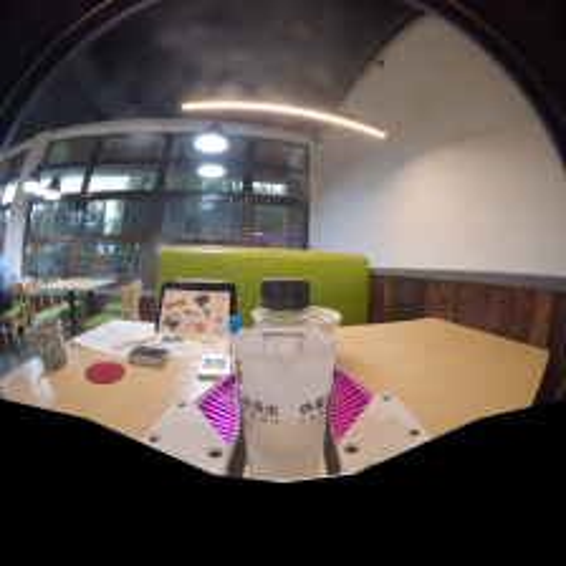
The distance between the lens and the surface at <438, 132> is 87.0cm.
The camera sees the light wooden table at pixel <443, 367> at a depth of 36.0cm.
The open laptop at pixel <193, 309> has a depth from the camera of 62.0cm.
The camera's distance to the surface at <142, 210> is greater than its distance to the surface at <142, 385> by 228.4cm.
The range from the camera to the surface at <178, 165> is 267.0cm.
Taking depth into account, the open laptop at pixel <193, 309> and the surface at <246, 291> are 56.6cm apart.
